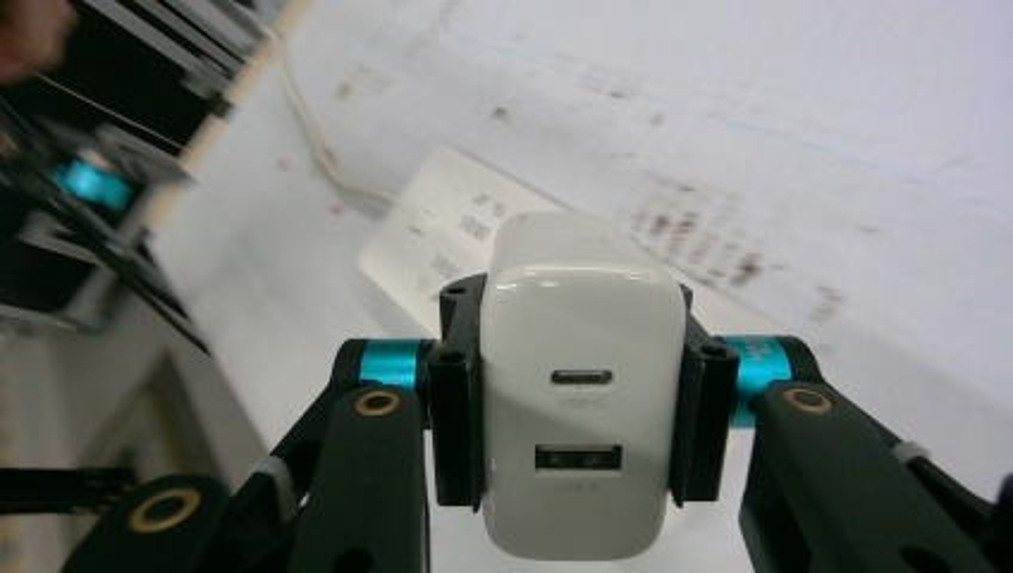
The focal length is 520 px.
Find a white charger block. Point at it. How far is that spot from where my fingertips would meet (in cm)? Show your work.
Where the fingertips would meet: pixel (546, 316), depth ~ 11.2 cm
White charger block: pixel (581, 395), depth ~ 8.1 cm
Forward = object depth - fingertip depth = 8.1 - 11.2 = -3.1 cm
Right of the fingertips ~ 0.3 cm
Down from the fingertips ~ 1.0 cm
Total distance = sqrt(forward**2 + right**2 + down**2) = sqrt((-3.1)**2 + 0.3**2 + 1.0**2) = 3.3 cm
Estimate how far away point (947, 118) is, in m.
0.204
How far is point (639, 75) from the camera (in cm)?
28.4
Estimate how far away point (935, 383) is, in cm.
17.8
